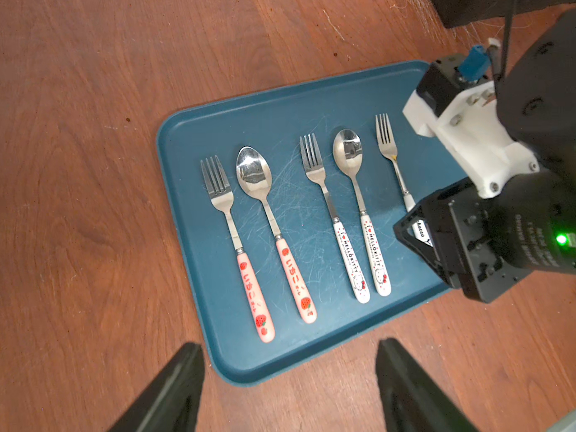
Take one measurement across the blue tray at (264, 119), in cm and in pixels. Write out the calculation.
Actual size ≈ 27.5 cm
Edges: (291, 86), (353, 337)
Size in pixels = √((353 - 291)² + (337 - 86)²) = 259 px
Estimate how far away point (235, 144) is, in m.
0.32
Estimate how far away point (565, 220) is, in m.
0.15
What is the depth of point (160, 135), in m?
0.30
